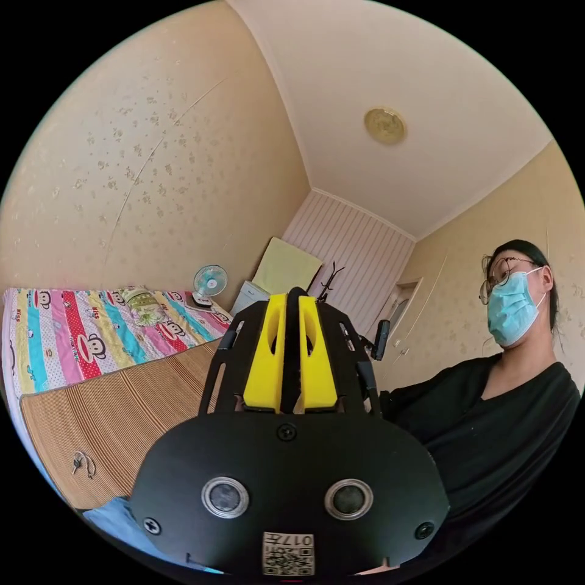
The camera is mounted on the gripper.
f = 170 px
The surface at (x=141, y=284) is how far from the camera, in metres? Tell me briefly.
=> Looks like 1.40 m.
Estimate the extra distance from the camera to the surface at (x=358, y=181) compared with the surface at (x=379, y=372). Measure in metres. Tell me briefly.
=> 0.47 m.
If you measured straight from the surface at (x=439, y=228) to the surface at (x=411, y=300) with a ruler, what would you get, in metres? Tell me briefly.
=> Around 1.56 m, point to point.
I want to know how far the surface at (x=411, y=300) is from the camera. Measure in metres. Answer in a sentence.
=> I'd say 2.26 m.
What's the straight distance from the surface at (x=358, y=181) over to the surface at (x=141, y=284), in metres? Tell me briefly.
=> Somewhere around 3.57 m.
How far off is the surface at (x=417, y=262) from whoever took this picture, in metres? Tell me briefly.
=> Close to 2.72 m.
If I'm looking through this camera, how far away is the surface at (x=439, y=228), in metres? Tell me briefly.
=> 2.31 m, roughly.
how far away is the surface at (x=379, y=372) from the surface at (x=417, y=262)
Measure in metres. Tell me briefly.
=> approx 2.17 m
